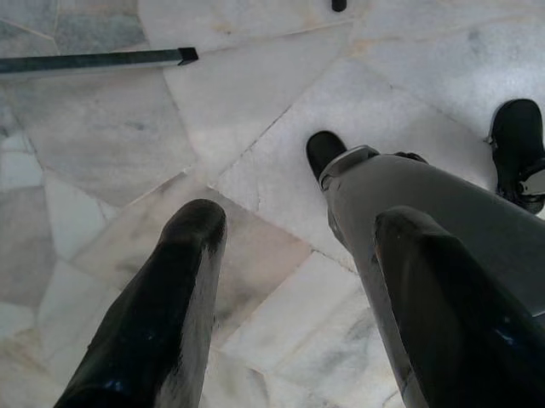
**Let me know the depth of the spot at pixel 34,33. Use m. Round it. Digits only.**
0.62

**what's the real distance the spot at pixel 65,155 to the spot at pixel 417,364
Use m. Round it. Digits only.**
0.74

**closest to cam between the spot at pixel 65,155 and the spot at pixel 421,17?**
spot at pixel 421,17

